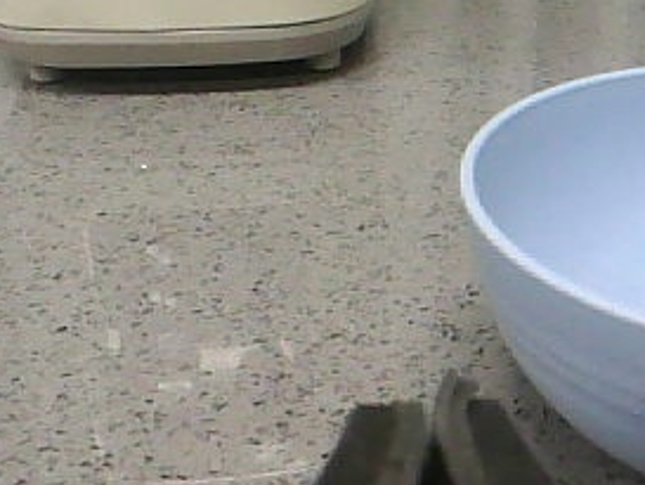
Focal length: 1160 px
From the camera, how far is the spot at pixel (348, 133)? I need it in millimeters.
401 mm
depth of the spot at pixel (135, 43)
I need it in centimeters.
42.8 cm
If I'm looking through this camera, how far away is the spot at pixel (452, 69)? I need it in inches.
18.0 in
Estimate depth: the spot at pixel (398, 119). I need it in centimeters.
41.0 cm
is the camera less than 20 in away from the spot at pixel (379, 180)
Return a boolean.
true
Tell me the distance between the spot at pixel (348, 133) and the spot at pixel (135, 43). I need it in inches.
3.5 in
